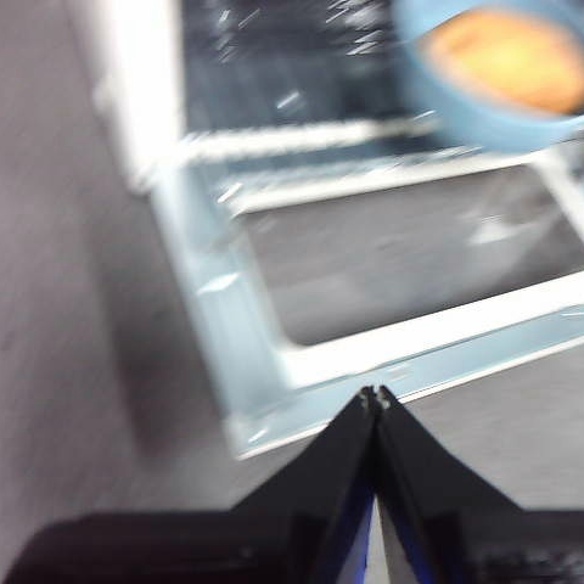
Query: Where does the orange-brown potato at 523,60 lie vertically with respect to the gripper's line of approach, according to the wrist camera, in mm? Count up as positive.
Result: +85
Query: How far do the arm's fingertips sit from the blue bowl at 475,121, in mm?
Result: 231
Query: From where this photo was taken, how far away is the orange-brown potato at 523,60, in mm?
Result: 333
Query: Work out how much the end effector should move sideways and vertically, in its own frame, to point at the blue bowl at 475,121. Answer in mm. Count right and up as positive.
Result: +55, +53
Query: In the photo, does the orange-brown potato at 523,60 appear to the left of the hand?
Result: no
